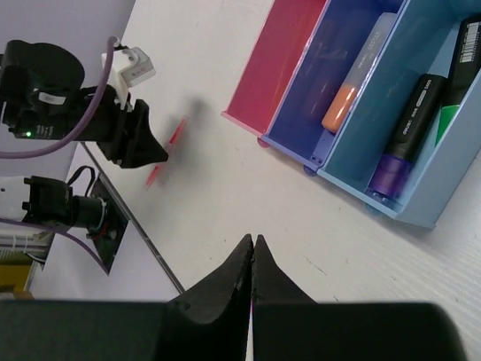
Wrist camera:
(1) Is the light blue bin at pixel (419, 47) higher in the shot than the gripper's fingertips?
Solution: Yes.
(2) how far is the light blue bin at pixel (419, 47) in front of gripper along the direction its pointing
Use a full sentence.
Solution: The axial distance from the jaws to the light blue bin at pixel (419, 47) is 18.8 centimetres.
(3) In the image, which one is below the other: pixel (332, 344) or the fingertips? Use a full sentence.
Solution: Pixel (332, 344) appears below the fingertips in the image.
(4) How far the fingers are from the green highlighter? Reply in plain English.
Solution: Straight-line range from the fingertips to the green highlighter: 24.4 centimetres.
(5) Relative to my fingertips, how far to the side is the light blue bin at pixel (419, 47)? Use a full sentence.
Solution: The side-to-side move that centers the gripper on the light blue bin at pixel (419, 47) is 12.5 centimetres right.
